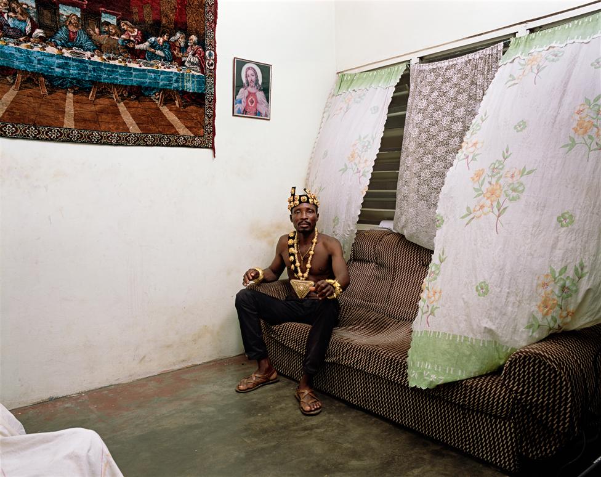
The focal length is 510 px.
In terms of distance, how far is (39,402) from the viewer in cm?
309

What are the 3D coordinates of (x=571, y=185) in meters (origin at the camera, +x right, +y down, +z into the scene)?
(1.29, -0.25, 2.42)

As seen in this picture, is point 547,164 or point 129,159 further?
point 129,159

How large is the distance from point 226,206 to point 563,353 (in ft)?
8.08

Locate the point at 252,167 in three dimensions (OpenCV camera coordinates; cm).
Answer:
(-38, -55, 394)

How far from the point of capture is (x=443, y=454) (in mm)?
2518

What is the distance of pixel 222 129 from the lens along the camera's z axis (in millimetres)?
3738

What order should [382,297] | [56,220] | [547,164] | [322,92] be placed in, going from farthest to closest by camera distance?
[322,92], [382,297], [56,220], [547,164]

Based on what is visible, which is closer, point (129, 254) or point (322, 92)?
point (129, 254)

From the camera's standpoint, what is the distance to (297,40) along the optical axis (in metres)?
4.12

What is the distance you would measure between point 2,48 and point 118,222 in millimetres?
1167

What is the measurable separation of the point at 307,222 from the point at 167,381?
4.76ft

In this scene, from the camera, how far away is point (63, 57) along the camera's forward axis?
9.79 ft

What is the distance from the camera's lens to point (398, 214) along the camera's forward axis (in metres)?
3.60

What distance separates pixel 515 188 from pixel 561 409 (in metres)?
1.06

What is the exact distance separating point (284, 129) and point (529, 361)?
8.64 ft

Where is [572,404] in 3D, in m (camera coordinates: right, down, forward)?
(1.13, 0.69, 2.11)

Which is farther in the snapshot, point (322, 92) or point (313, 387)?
point (322, 92)

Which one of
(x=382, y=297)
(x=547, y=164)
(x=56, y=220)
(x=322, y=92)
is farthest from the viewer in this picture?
(x=322, y=92)

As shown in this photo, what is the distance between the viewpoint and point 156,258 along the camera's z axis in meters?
3.51

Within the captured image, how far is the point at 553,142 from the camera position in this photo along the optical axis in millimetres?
2506

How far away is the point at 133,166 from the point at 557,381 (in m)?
2.72

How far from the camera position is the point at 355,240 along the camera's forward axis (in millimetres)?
3920
